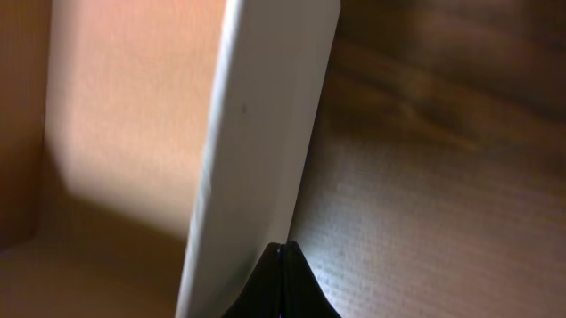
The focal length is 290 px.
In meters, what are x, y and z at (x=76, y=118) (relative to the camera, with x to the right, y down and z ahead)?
(-0.138, -0.027, 0.189)

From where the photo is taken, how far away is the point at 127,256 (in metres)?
0.191

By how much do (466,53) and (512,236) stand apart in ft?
0.275

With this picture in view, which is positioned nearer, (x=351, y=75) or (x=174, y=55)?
(x=351, y=75)

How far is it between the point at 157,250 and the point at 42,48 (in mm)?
153

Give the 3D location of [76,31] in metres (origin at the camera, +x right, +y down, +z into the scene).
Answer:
(-0.132, -0.081, 0.181)

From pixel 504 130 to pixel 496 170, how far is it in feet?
0.058

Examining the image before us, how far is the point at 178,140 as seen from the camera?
17.0cm

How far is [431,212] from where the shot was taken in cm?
13.7

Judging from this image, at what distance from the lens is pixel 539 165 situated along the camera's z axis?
4.86 inches

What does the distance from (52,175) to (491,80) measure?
26.9cm

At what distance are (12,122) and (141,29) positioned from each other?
106 mm

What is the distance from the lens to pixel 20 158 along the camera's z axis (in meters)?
0.191

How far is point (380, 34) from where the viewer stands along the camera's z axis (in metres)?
0.134

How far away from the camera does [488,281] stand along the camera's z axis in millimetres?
134

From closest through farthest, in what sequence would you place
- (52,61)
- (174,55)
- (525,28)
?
(525,28) → (174,55) → (52,61)

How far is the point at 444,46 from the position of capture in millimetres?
128

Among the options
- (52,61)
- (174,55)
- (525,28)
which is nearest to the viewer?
(525,28)

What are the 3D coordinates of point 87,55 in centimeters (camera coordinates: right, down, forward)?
(-12.4, -6.6, 18.1)

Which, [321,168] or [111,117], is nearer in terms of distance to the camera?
[321,168]

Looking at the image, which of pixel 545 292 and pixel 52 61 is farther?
pixel 52 61

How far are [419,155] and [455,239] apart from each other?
0.043 metres

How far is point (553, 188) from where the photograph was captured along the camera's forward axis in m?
0.123
